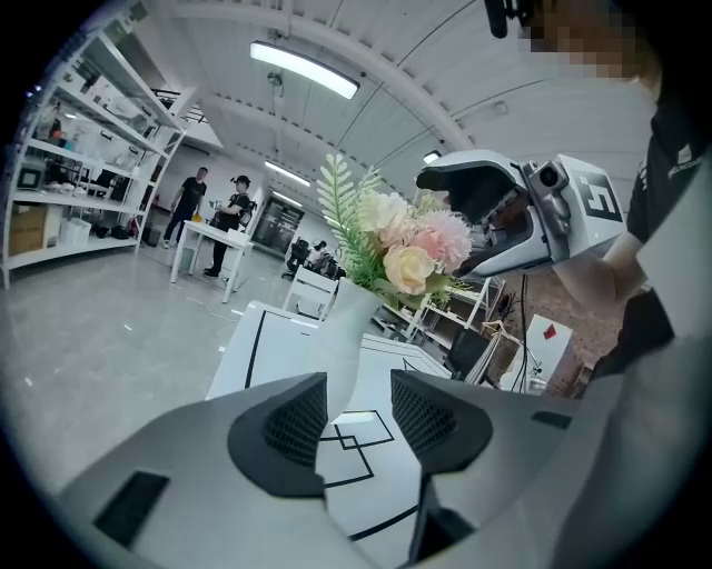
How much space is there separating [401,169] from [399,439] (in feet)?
10.682

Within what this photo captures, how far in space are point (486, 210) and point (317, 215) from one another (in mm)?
5627

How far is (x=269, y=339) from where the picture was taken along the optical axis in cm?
34.9

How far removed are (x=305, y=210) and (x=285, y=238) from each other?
1108mm

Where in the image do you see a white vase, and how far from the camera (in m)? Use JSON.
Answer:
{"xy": [343, 345], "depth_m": 0.189}

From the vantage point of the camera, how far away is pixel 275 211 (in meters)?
4.755

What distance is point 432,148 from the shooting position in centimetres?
172.0

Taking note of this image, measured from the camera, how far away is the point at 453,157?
12.1cm

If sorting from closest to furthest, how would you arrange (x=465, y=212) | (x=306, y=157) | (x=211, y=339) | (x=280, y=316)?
(x=465, y=212) → (x=280, y=316) → (x=211, y=339) → (x=306, y=157)

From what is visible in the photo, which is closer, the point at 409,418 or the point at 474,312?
the point at 409,418

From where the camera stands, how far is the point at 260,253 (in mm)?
4893

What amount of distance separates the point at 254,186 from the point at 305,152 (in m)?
2.555

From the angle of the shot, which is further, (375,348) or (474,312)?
(474,312)

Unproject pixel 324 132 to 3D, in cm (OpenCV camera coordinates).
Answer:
(-57.1, -259.5, 218.8)

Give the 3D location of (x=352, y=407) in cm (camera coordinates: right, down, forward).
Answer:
(-1.1, 22.0, 26.7)

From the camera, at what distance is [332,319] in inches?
7.70

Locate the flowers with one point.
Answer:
(394,239)

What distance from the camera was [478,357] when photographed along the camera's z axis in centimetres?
139.8

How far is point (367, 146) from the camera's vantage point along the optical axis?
2.211m
